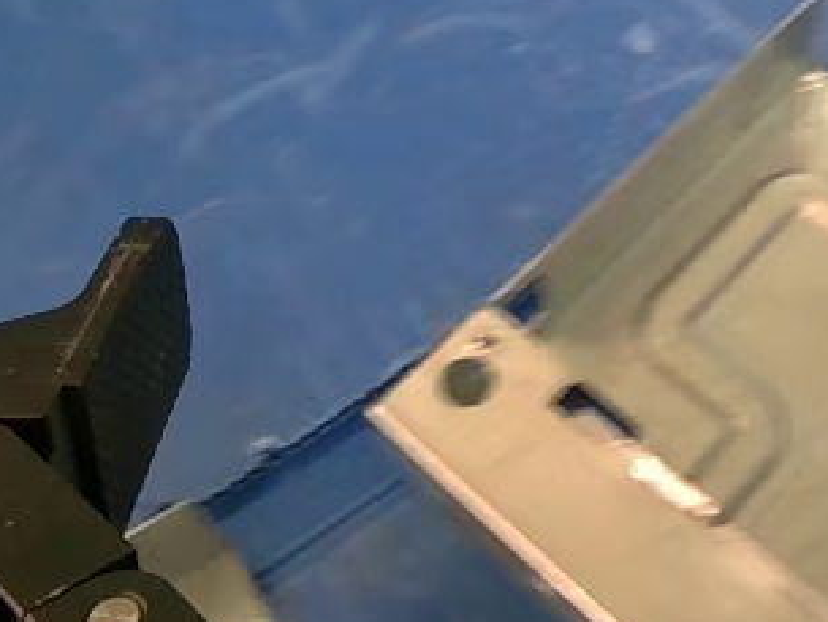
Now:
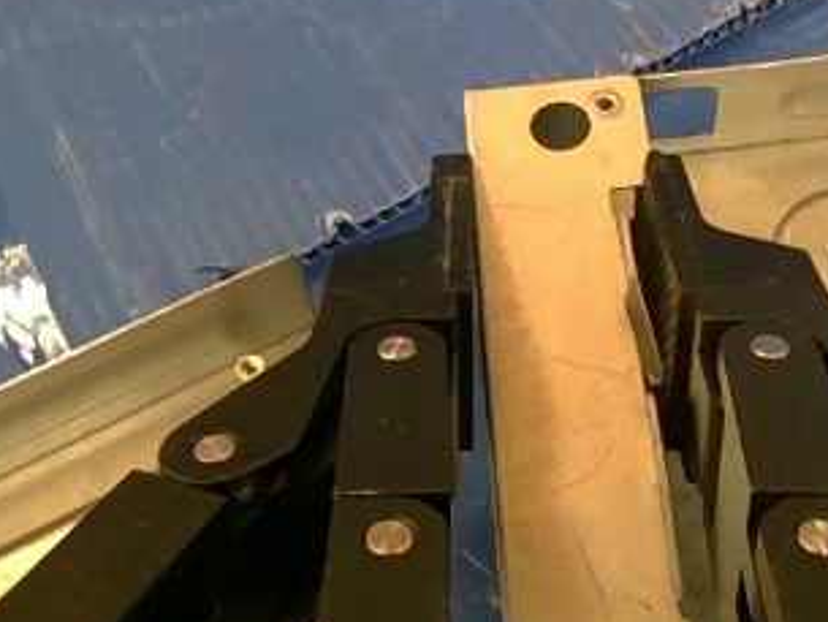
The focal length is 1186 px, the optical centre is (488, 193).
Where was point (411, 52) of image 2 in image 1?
[327, 273]
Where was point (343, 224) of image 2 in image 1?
[270, 450]
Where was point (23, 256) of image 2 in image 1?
out of view
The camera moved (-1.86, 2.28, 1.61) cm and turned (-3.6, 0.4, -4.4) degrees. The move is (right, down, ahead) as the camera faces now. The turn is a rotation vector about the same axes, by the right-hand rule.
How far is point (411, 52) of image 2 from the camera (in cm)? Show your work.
Match in image 1: (327, 273)
Lens distortion: small
Corrected for the turn = (327, 273) rotated by (3.6, -0.4, 4.4) degrees = (316, 186)
Shift in y = 186 - 52 = 134 px
Pixels from centre = 186 - 193 = -7 px
Depth = (focal length · move down - pixels from centre · move ahead) / shift = (1186 · 2.28 - (-7) · 1.61) / 134 = (2704.08 - (-11.27)) / 134 = 2715.35 / 134 = 20.3 cm
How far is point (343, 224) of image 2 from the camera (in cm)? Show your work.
Match in image 1: (270, 450)
Lens distortion: small
Corrected for the turn = (270, 450) rotated by (3.6, -0.4, 4.4) degrees = (248, 356)
Shift in y = 356 - 224 = 132 px
Pixels from centre = 356 - 193 = 163 px
Depth = (focal length · move down - pixels from centre · move ahead) / shift = (1186 · 2.28 - 163 · 1.61) / 132 = (2704.08 - 262.43) / 132 = 2441.65 / 132 = 18.5 cm
